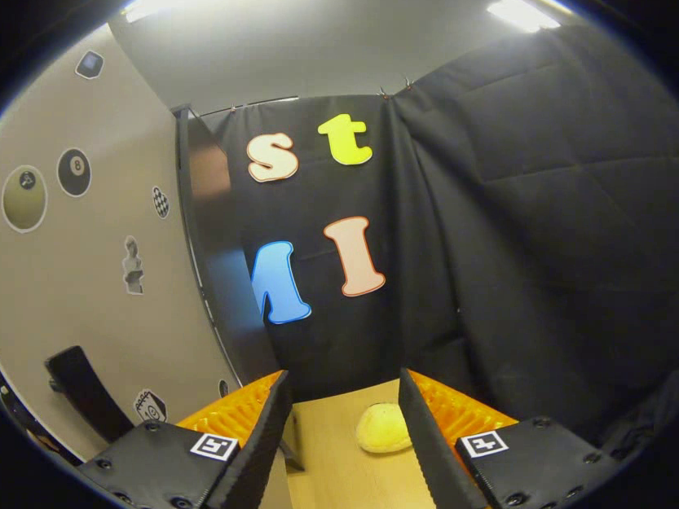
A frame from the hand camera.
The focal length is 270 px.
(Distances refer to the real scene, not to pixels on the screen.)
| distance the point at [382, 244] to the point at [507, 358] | 0.66 meters. |
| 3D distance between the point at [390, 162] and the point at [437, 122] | 0.28 meters. |
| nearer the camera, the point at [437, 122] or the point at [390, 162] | The point at [437, 122]. |
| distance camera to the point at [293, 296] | 0.88 meters. |
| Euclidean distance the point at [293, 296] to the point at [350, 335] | 0.27 meters. |
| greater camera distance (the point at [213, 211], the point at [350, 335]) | The point at [350, 335]. |
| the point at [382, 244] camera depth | 0.98 meters. |
